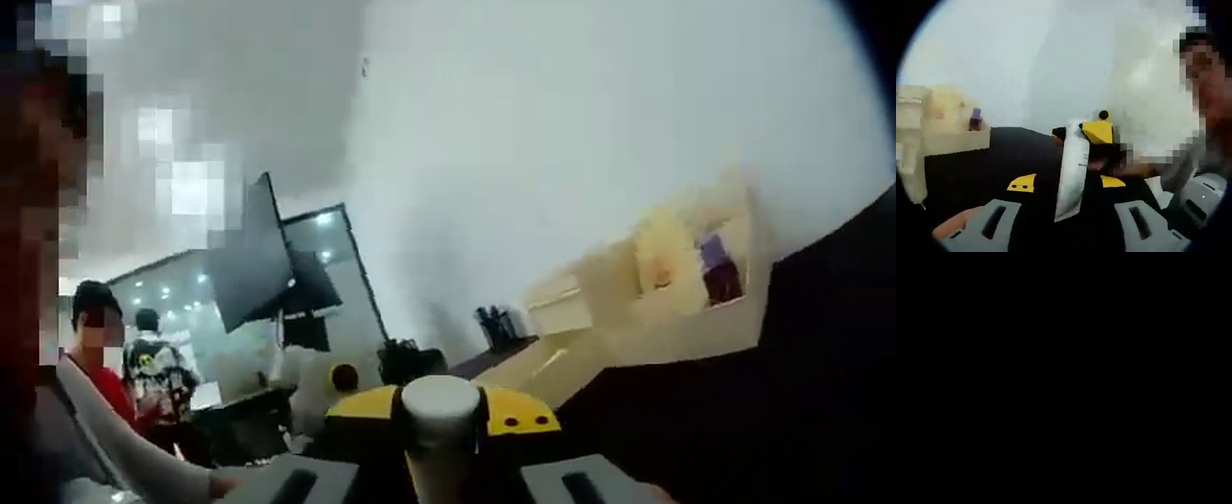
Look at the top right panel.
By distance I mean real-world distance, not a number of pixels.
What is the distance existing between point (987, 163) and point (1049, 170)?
153 millimetres

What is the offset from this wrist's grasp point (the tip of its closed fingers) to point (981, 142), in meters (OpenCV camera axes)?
(-0.235, -0.006, 0.118)

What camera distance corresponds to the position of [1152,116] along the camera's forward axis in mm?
453

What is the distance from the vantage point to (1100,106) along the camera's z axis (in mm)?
547

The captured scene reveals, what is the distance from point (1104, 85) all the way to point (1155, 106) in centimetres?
30.5

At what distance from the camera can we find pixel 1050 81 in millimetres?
625

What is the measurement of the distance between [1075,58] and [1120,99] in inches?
13.73

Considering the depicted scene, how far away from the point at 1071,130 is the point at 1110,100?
19.37 inches

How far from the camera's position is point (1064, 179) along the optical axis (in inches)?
3.85

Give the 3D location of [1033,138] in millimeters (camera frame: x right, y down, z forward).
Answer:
(-160, 59, 519)

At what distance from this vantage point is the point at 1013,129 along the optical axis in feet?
1.94

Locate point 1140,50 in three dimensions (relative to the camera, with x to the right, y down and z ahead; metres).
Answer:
(0.437, -0.443, 0.435)

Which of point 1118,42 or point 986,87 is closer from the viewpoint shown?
point 986,87

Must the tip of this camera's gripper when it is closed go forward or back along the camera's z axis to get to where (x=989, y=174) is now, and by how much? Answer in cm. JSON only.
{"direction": "forward", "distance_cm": 3.9}

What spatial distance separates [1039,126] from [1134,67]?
0.66 metres

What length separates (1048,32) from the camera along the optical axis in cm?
61.7

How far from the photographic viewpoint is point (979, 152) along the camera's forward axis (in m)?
0.23

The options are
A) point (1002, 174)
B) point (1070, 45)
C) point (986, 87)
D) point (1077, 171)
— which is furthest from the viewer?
point (1070, 45)

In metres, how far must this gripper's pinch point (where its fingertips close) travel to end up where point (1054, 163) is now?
0.19

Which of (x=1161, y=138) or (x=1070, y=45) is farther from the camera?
(x=1070, y=45)

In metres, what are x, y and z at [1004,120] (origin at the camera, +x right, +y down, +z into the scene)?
(-0.352, -0.035, 0.563)

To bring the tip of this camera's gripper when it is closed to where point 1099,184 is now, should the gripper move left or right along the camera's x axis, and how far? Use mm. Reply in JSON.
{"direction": "right", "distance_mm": 32}

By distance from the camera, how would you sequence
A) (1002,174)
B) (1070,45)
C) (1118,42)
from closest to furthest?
(1002,174), (1118,42), (1070,45)

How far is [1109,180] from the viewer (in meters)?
0.09

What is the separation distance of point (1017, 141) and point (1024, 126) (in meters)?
0.30

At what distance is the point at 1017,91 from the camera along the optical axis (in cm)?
59.4

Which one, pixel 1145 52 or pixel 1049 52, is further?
pixel 1049 52
